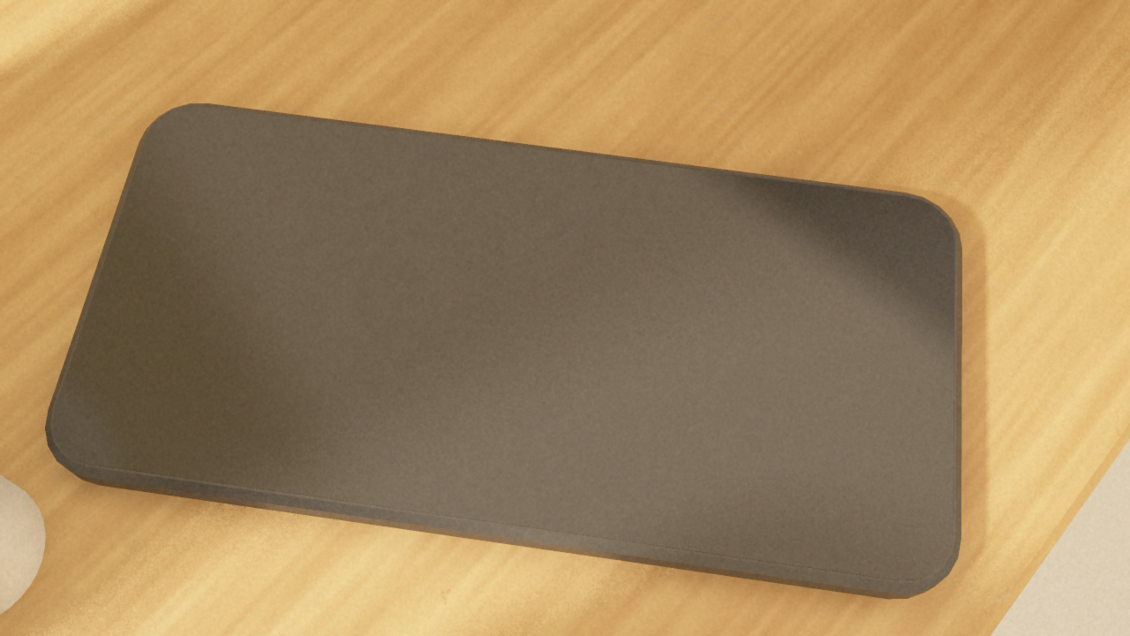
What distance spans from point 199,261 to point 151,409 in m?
0.030

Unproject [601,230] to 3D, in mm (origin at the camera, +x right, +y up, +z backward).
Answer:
(7, 16, -218)

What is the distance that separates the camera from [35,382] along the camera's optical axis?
0.698 ft

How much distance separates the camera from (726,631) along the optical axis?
19.6 cm

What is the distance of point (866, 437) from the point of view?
0.662ft

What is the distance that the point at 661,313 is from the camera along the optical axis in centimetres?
21.1

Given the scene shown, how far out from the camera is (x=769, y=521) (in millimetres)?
196

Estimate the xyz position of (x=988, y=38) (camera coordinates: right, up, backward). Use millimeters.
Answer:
(91, 60, -246)

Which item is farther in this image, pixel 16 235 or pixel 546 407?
pixel 16 235

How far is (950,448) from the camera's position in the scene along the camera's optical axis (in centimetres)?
20.1

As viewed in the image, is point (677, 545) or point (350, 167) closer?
point (677, 545)

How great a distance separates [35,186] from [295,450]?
3.24 inches

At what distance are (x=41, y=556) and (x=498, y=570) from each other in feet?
0.261

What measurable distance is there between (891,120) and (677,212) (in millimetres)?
54

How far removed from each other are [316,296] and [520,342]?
0.039 m

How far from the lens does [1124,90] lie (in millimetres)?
241

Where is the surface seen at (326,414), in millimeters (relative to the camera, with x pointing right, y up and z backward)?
(-42, -17, -202)

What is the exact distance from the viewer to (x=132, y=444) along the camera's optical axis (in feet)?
0.655

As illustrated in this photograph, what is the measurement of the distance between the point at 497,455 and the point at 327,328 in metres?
0.039

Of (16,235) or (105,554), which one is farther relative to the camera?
(16,235)

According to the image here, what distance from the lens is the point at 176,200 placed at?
0.219m
